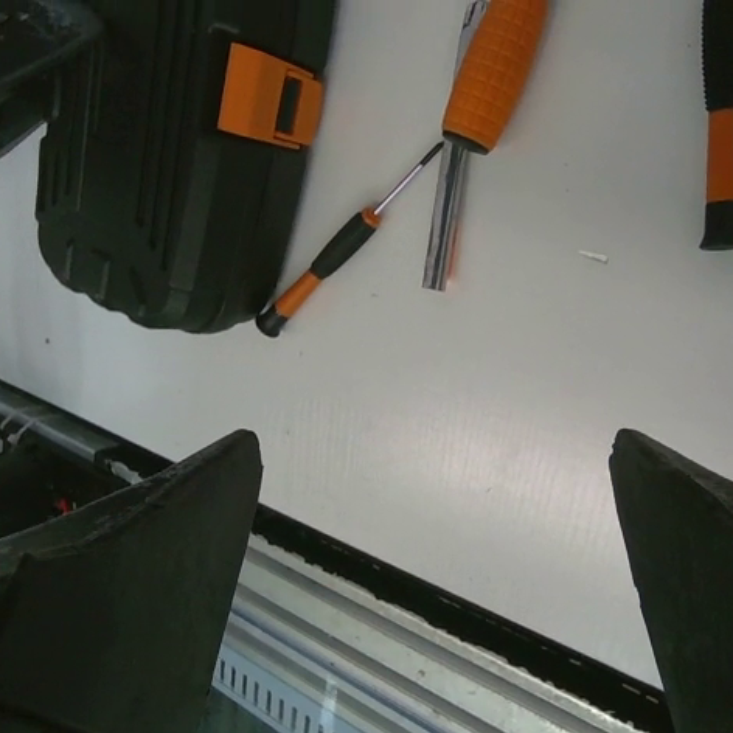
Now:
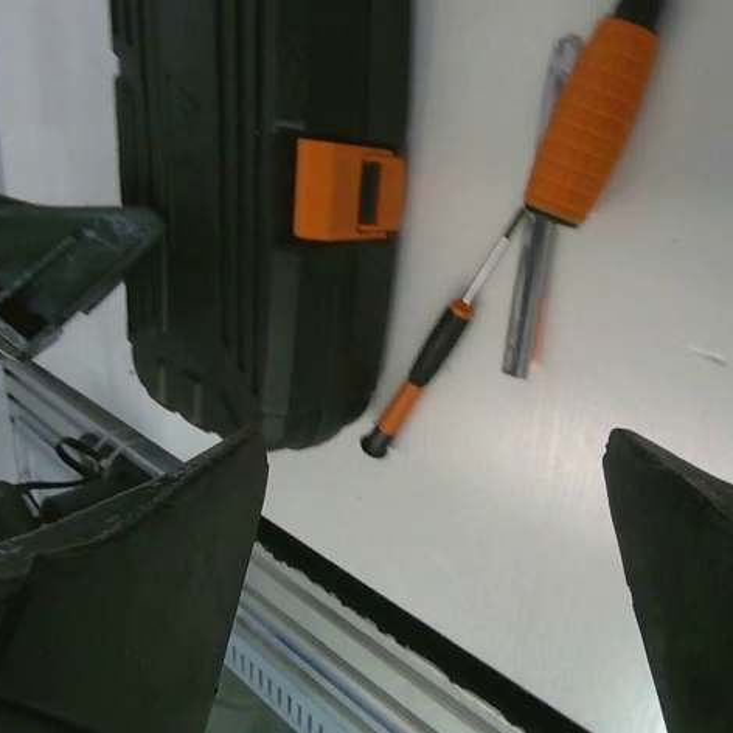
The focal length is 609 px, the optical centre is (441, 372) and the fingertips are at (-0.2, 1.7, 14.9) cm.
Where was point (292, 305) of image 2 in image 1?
[212, 192]
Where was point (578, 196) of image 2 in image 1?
[488, 122]
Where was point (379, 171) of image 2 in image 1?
[300, 88]
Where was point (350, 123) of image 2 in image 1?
[279, 38]
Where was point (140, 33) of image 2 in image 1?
out of view
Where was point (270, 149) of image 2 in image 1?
[204, 47]
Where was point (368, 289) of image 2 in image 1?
[282, 194]
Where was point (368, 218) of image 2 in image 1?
[286, 128]
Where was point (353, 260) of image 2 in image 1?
[268, 160]
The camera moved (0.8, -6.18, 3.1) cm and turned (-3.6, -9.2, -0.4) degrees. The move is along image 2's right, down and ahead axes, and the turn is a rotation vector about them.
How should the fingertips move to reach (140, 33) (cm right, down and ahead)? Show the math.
Match in image 1: out of view, so can't triangulate
Depth by eye: about 27.0 cm
Right of the camera: about -13.5 cm
Down from the camera: about -15.3 cm
From the fingertips = (right, down, depth) - fingertips = (-13.5, -15.3, 27.0) - (-0.2, 1.7, 14.9) = (-13.3, -17.0, 12.1) cm
If I closed now, would that point be between the fingertips? no
